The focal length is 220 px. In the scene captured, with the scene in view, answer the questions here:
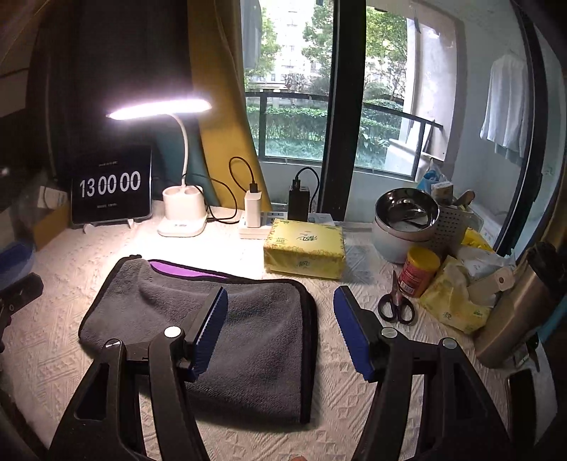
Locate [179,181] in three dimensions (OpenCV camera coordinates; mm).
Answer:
(-228, -112, 447)

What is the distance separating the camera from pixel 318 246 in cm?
31.6

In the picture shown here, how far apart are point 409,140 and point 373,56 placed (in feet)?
3.378

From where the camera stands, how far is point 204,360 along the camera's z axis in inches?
2.82

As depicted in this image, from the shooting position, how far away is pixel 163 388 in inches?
1.76

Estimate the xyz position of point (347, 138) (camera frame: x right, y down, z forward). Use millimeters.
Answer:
(161, -223, 472)

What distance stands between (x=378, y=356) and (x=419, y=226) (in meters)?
0.324

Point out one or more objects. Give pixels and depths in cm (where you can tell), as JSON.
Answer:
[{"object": "steel bowl", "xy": [406, 209], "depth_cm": 35.0}, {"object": "red can", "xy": [418, 271], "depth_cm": 26.7}, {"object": "flask", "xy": [514, 312]}, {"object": "yellow tissue box", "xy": [305, 248], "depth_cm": 31.0}]

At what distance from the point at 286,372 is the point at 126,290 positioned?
23.9 centimetres

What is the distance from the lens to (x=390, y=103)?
1.903 m

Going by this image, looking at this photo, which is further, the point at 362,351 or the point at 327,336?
the point at 327,336

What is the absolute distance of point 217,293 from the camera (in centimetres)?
10.4

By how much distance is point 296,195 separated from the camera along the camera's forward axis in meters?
0.386

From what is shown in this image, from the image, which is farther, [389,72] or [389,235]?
[389,72]

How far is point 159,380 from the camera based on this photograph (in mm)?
47

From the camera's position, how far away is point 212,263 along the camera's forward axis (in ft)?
1.134

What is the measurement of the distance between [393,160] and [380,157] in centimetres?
16.9

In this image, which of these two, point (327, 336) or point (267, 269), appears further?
point (267, 269)
